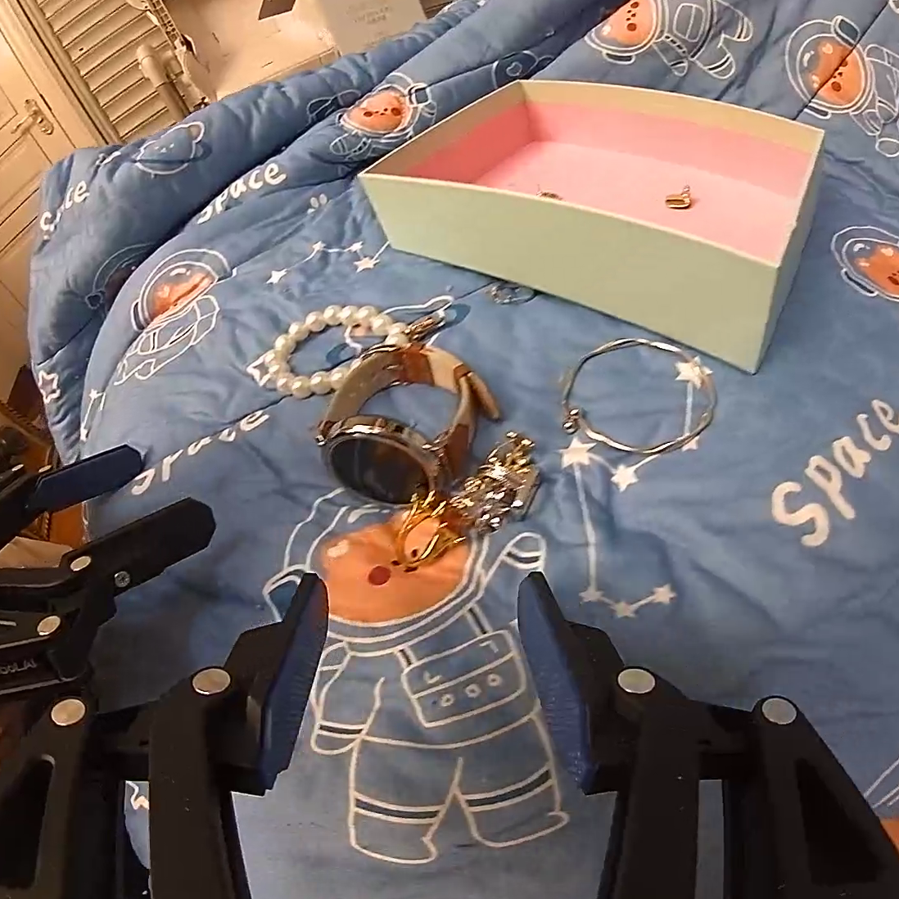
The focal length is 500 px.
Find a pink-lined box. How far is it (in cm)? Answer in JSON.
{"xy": [546, 186], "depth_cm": 25.7}
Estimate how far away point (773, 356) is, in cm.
15.1
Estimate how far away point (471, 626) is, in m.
0.135
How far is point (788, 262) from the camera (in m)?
0.132
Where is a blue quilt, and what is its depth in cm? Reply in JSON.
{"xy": [833, 574], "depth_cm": 10.6}
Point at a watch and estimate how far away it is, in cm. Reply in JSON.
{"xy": [382, 459], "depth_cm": 15.8}
